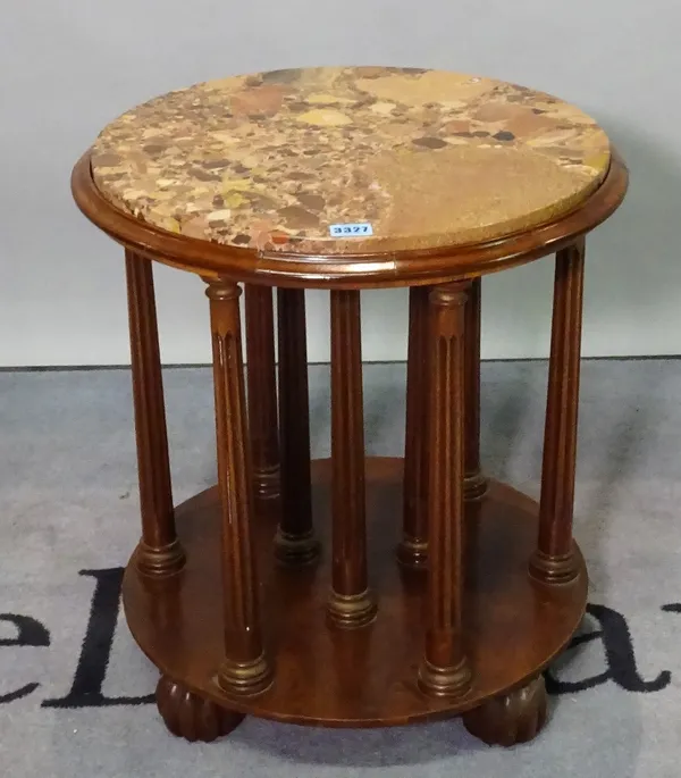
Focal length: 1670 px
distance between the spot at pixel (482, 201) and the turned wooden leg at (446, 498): 0.28 m.
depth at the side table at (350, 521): 1.69 m.
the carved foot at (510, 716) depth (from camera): 1.72 m.
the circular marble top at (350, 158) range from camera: 1.60 m.
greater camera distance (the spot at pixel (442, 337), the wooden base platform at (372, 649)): The wooden base platform at (372, 649).
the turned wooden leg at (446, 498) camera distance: 1.57 m.
